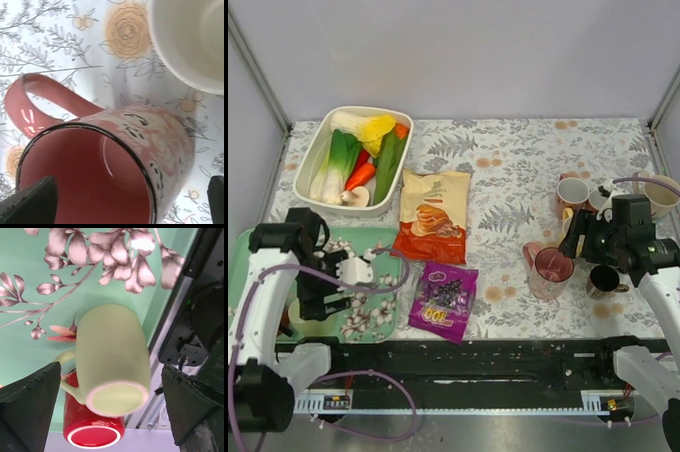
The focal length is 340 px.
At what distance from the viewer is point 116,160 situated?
0.29 meters

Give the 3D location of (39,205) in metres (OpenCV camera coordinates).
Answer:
(-0.026, 0.034, 0.123)

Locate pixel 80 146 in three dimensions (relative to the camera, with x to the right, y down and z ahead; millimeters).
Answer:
(-22, 25, 248)

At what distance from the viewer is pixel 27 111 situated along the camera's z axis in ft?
0.66

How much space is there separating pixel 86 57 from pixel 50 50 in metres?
0.04

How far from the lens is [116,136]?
0.564 ft

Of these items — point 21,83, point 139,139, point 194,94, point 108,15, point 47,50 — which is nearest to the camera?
point 139,139

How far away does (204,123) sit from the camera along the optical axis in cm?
26.9

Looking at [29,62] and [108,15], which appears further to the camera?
[29,62]

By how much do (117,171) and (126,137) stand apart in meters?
0.12

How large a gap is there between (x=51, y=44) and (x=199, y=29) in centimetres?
13.4

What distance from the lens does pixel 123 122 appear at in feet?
0.64

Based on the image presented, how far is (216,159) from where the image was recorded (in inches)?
10.54

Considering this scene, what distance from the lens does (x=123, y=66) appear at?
0.951 feet

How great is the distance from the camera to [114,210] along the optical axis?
0.807 ft

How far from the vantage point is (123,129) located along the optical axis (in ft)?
0.61

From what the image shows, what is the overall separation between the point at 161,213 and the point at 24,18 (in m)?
0.23

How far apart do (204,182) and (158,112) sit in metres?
0.07

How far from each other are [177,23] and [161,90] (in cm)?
8.8

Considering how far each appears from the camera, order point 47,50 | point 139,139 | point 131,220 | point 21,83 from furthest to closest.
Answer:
point 47,50, point 131,220, point 21,83, point 139,139

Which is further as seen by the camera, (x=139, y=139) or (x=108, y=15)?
(x=108, y=15)

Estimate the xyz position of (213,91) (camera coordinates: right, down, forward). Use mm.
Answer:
(51, -10, 166)

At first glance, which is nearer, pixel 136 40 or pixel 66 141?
pixel 66 141
